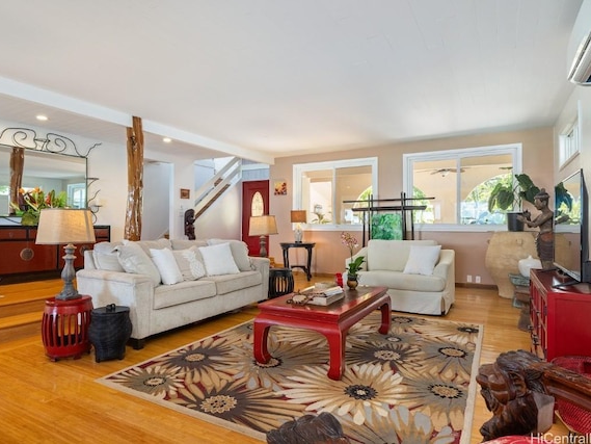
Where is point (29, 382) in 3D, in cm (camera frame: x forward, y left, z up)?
(241, 181, -109)

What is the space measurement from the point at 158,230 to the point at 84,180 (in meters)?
2.56

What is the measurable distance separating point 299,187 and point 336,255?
1.65 m

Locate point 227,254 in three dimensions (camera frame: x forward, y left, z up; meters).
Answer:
(4.45, 0.84, -0.40)

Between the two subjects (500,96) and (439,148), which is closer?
(500,96)

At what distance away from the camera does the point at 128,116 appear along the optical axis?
495 cm

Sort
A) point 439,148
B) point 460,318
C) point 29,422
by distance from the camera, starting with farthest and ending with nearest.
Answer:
point 439,148 → point 460,318 → point 29,422

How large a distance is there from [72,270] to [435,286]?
3.74m

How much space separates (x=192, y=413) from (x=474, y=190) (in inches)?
227

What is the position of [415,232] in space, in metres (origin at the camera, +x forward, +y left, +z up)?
(6.63, -2.18, -0.19)

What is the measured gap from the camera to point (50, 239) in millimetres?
2748

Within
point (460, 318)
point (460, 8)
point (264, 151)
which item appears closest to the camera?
point (460, 8)

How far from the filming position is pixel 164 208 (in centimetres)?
858

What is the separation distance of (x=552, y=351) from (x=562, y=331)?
132mm

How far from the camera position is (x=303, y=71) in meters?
3.61

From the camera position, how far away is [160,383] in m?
2.42

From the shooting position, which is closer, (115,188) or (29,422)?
(29,422)

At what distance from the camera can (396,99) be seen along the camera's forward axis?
4.43 metres

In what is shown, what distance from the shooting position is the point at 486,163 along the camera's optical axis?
6142 millimetres

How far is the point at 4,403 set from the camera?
210 cm

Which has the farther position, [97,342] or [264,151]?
[264,151]

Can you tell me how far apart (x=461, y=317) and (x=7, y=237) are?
5.91 m

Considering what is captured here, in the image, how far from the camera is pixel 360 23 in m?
2.79
